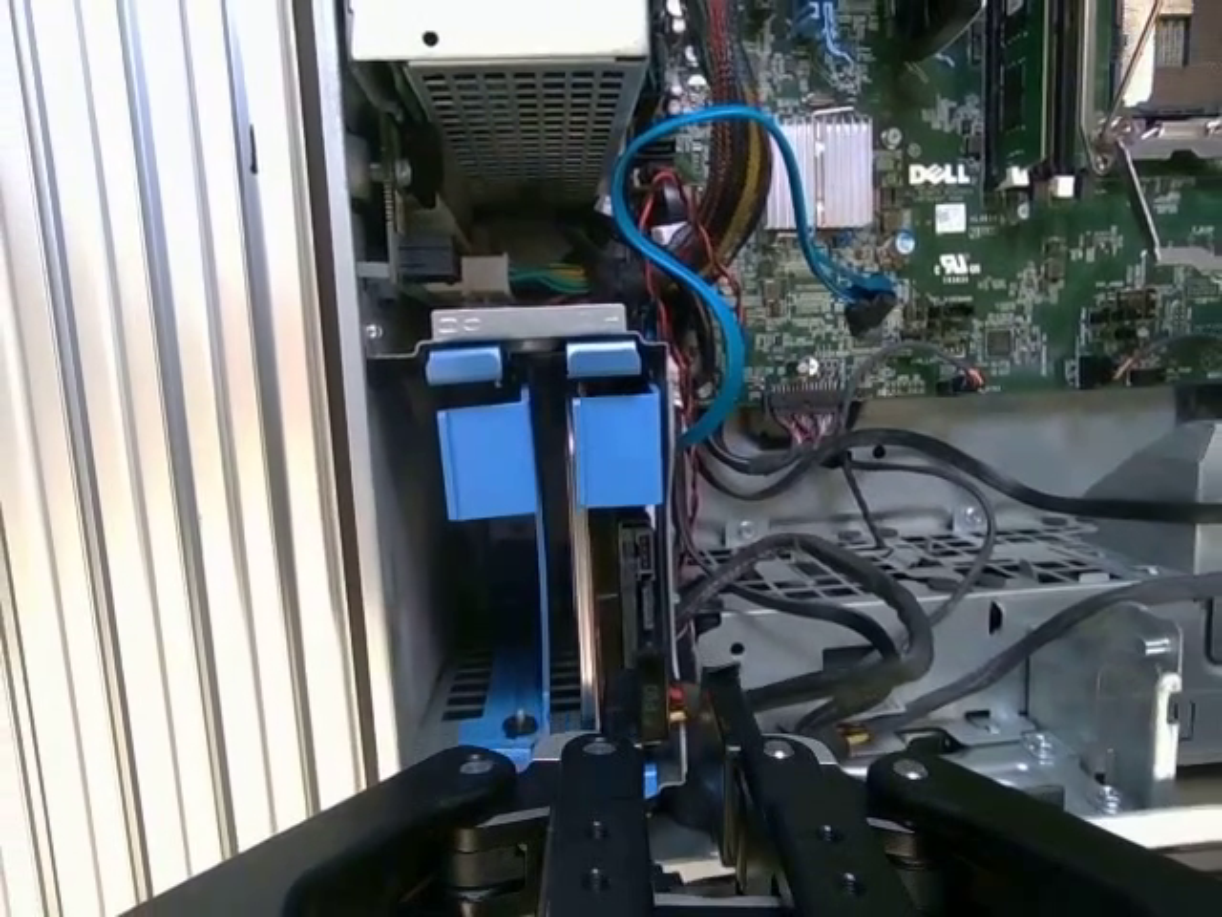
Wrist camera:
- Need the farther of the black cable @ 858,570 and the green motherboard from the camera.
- The green motherboard.
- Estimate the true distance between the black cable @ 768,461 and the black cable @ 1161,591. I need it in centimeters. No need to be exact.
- 14 centimeters.
